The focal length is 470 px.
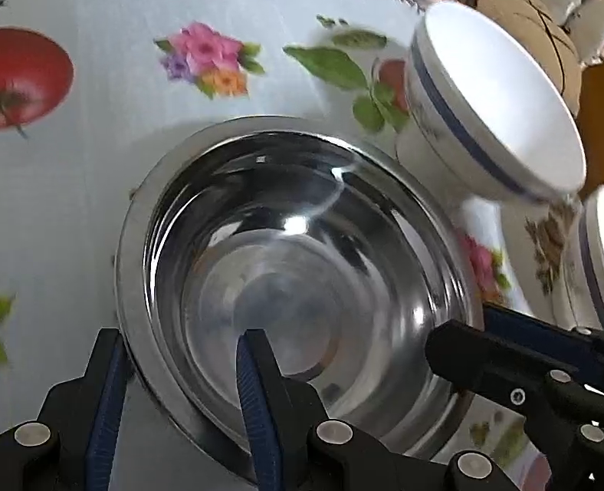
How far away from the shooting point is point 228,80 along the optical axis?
21.9 centimetres

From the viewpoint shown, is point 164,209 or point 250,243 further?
point 250,243

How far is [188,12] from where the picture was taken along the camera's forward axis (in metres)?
0.232

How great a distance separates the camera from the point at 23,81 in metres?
0.169

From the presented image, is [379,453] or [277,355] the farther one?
[277,355]

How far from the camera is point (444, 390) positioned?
0.154 meters

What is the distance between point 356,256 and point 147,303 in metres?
0.092

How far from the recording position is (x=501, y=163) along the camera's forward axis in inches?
6.92

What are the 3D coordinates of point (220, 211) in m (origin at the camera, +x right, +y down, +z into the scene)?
(-0.028, -0.012, 0.161)

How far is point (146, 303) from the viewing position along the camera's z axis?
0.382 feet

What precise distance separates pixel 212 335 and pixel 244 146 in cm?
6.4

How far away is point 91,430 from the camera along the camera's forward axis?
73 mm

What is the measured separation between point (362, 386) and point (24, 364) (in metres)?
0.119

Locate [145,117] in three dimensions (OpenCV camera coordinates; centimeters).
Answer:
(-6.6, -5.5, 18.9)

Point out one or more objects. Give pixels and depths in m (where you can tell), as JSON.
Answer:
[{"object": "steel bowl", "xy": [303, 293], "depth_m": 0.176}, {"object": "blue band", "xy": [457, 126]}]

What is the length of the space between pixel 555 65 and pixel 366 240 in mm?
579

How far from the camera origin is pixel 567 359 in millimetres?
147

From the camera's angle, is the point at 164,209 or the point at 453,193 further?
the point at 453,193
